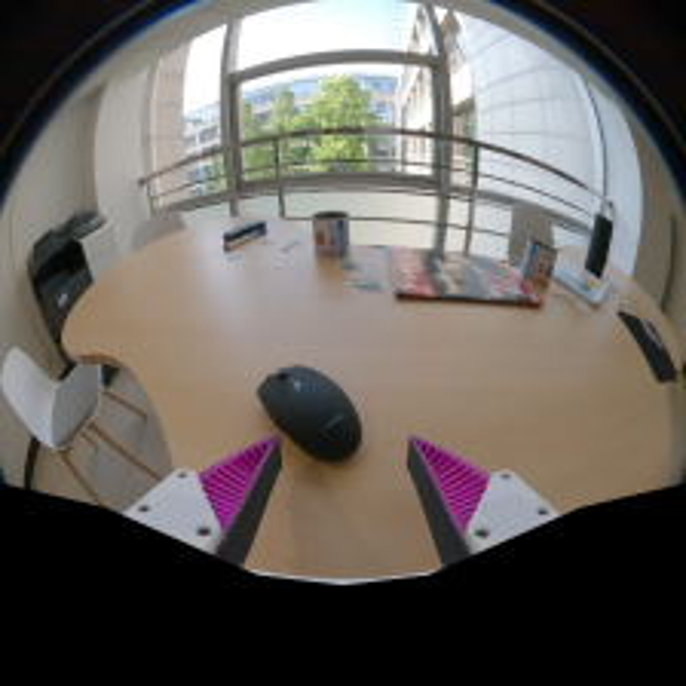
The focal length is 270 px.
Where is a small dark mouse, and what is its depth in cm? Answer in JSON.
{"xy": [316, 411], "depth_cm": 20.0}
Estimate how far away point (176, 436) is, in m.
0.214
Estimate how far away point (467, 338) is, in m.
0.314
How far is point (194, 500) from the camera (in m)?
0.077
